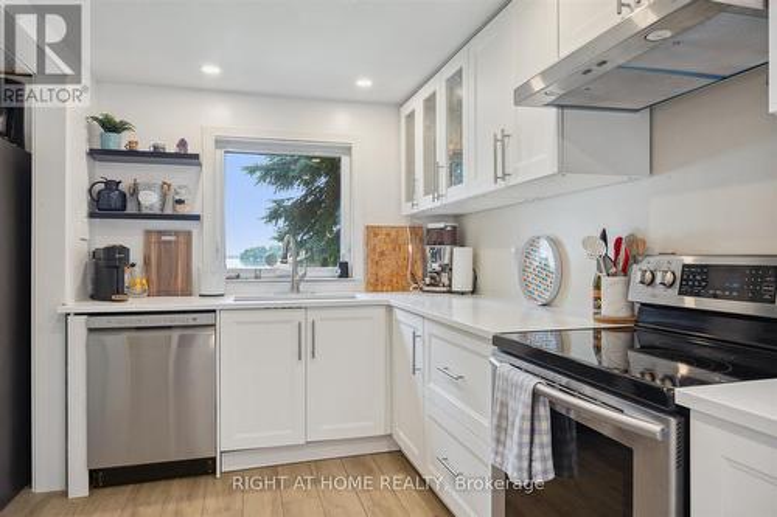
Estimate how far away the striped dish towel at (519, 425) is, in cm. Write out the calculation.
Endpoints: (513, 366), (521, 487)
Actual span ≈ 30.8 cm
Span in pixels = √((521 − 513)² + (487 − 366)²) = 121 px
Focal length ≈ 510 px
Depth = focal length × actual span ÷ span in pixels = 510 × 30.8 ÷ 121 = 129.8 cm
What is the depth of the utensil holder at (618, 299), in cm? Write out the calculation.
Endpoints: (616, 275), (616, 318)
Actual span ≈ 14.8 cm
Span in pixels = 318 − 275 = 43 px
Depth = focal length × actual span ÷ span in pixels = 510 × 14.8 ÷ 43 = 175.5 cm
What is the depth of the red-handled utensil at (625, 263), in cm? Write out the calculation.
Endpoints: (628, 248), (623, 275)
Actual span ≈ 9.6 cm
Span in pixels = √((628 − 623)² + (275 − 248)²) = 27 px
Depth = focal length × actual span ÷ span in pixels = 510 × 9.6 ÷ 27 = 181.3 cm
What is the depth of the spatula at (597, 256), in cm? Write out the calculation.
Endpoints: (585, 236), (606, 273)
Actual span ≈ 15.4 cm
Span in pixels = √((606 − 585)² + (273 − 236)²) = 43 px
Depth = focal length × actual span ÷ span in pixels = 510 × 15.4 ÷ 43 = 182.7 cm
